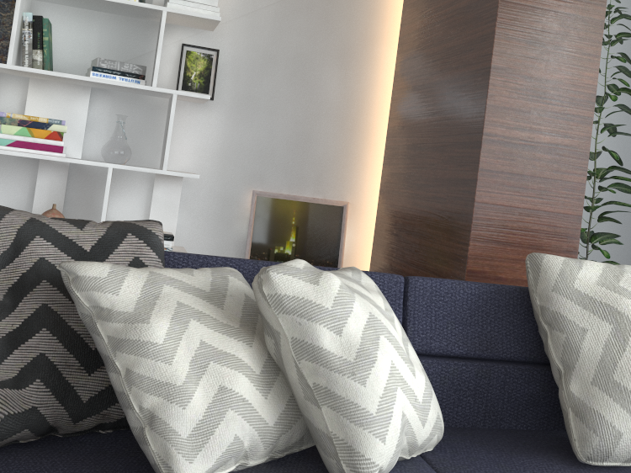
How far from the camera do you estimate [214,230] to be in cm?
367

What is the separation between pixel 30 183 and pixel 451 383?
2457mm

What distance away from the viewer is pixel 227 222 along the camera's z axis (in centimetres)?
368

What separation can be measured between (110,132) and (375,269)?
143 cm

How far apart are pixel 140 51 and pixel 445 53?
145 cm

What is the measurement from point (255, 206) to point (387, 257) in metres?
0.70

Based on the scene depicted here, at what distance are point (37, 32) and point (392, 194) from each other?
1.76m

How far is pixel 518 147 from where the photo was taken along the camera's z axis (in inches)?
108

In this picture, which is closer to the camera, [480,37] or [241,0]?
[480,37]

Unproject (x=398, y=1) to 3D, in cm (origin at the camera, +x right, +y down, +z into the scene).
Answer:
(43, -123, 377)

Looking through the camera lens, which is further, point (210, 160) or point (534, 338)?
point (210, 160)

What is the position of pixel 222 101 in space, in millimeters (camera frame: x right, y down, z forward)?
(-458, -662, 3604)

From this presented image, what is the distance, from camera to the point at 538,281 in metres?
1.65

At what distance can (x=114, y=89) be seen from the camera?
342 cm

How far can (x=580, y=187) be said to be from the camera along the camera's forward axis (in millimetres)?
2830

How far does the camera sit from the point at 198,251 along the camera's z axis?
3659 millimetres

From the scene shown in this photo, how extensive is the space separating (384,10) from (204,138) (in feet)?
3.78

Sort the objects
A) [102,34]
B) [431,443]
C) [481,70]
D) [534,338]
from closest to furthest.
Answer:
[431,443], [534,338], [481,70], [102,34]

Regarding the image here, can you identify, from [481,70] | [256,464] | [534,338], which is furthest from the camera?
[481,70]

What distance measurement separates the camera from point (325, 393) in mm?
1228

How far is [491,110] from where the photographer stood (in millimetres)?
2705

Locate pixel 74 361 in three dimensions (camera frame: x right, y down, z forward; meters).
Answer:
(-0.40, 0.20, 1.26)

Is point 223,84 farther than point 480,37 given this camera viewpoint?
Yes
